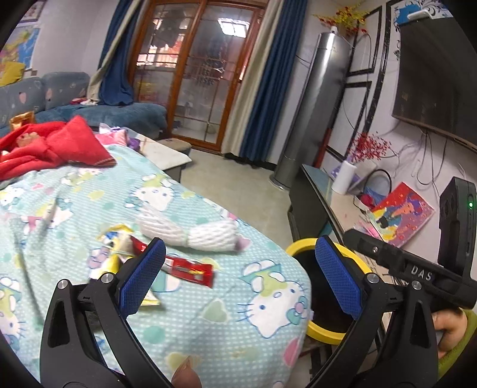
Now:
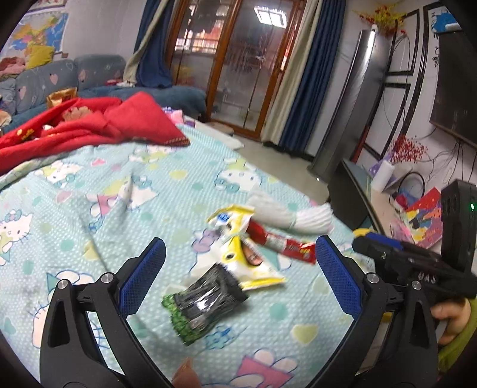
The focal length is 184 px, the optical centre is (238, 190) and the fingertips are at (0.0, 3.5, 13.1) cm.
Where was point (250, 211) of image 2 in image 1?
[131, 230]
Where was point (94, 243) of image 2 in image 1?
[22, 256]
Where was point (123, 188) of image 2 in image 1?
[46, 210]
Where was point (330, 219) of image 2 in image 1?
[236, 235]
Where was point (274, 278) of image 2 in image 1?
[146, 299]
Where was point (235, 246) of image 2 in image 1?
[112, 264]
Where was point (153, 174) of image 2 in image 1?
[75, 195]
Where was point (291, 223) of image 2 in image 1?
[183, 241]
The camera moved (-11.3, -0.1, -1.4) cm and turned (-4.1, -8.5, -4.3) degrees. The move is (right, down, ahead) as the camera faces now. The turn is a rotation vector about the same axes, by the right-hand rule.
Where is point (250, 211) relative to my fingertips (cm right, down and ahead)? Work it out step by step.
Same point in image 1: (131, 230)
Lens distortion: too large to triangulate
Depth ≈ 21.7 cm
Right of the camera = (x - centre x) * depth / focal length = (250 - 238) * 21.7 / 184 = 1.4 cm
Down from the camera = (y - centre y) * depth / focal length = (211 - 190) * 21.7 / 184 = 2.5 cm
Offset = (right, down, depth) - fingertips = (1.4, 2.5, 21.7) - (0.0, 3.5, 13.1) = (1.4, -1.0, 8.6) cm
Between the fingers? no
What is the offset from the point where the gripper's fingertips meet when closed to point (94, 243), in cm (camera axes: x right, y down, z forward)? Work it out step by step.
Same point in image 1: (22, 256)
Lens distortion: too large to triangulate
Depth ≈ 15.3 cm
Right of the camera ≈ -16.2 cm
Down from the camera ≈ 5.9 cm
Offset = (right, down, depth) - fingertips = (-16.2, 5.9, 15.3) - (0.0, 3.5, 13.1) = (-16.2, 2.4, 2.2) cm
Between the fingers? no
